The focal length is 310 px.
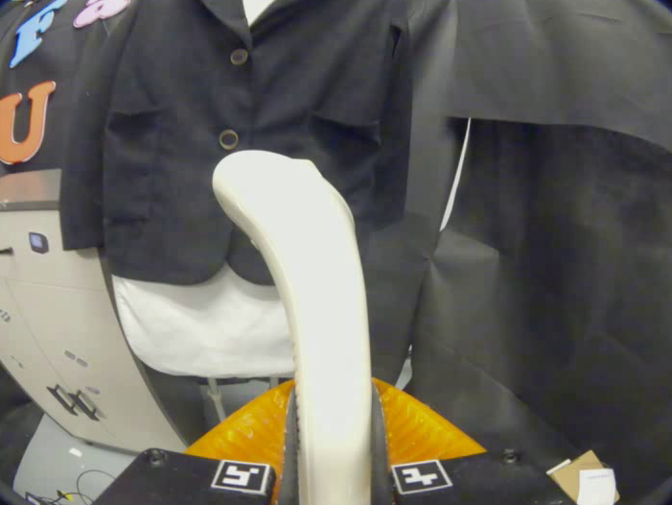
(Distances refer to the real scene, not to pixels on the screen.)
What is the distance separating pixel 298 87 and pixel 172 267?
307 mm

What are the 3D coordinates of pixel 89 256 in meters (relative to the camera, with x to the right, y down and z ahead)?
(-0.373, 0.005, 0.355)

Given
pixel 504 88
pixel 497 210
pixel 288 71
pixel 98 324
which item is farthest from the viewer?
pixel 497 210

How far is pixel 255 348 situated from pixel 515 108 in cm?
80.1

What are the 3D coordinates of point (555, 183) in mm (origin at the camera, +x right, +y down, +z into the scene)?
(504, -185, 561)

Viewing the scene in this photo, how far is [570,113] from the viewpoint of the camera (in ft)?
1.409

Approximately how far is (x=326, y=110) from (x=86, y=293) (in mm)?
488

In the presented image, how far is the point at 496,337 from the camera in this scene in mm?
771

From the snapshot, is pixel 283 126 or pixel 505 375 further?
pixel 505 375

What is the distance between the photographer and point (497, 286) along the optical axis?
2.585ft

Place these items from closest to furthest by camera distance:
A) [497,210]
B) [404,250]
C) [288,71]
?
[288,71], [497,210], [404,250]

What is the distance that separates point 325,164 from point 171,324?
0.326 meters

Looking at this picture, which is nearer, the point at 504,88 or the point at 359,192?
the point at 359,192

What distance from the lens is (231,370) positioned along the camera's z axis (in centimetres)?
40.1

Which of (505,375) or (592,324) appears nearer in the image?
(592,324)

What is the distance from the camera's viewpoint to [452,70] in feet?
2.492

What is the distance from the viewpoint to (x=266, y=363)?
411 millimetres

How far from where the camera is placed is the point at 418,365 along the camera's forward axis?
1.093m

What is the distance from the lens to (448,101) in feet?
2.629

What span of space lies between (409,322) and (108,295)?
0.982 m

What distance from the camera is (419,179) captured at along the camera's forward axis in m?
0.926

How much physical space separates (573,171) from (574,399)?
59.7cm

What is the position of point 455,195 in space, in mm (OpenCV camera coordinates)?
(394, -217, 951)
